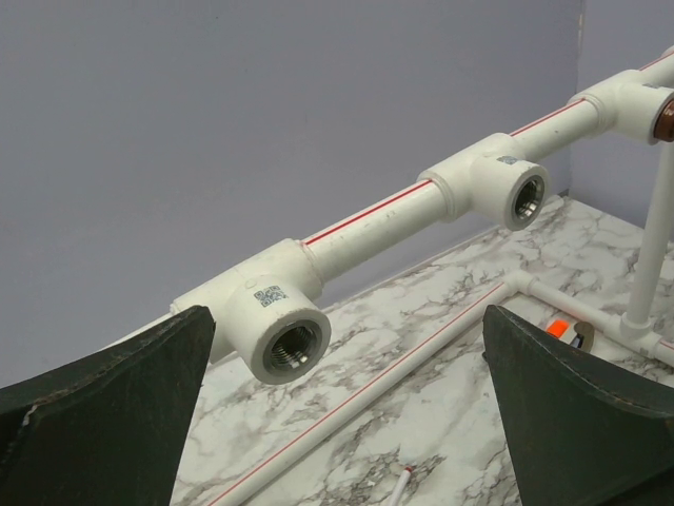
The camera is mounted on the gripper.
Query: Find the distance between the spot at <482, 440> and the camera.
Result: 528 millimeters
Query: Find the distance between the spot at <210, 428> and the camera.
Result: 636 millimeters
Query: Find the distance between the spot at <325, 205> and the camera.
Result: 704 millimeters
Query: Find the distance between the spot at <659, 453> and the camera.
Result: 59 millimeters
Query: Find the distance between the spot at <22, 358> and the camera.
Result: 616 millimeters
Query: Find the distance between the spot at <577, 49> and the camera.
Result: 790 millimeters
